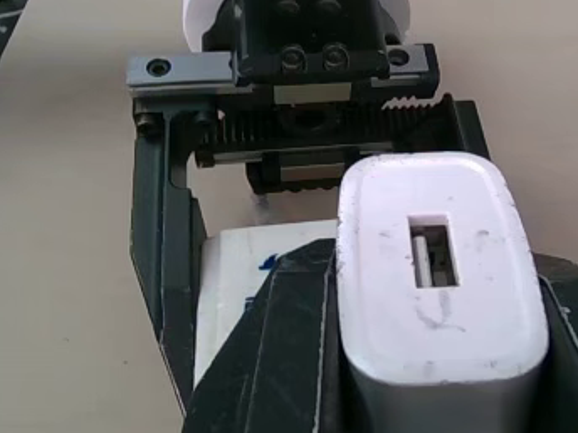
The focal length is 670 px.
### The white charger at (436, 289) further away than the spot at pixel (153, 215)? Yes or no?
No

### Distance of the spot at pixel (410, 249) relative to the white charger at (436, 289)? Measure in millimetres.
6 millimetres

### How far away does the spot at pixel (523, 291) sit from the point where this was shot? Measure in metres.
0.07 metres

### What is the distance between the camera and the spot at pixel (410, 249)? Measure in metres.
0.08 metres

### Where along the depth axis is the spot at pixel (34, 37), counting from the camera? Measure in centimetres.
32 centimetres

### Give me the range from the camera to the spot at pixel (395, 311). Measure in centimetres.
7 centimetres

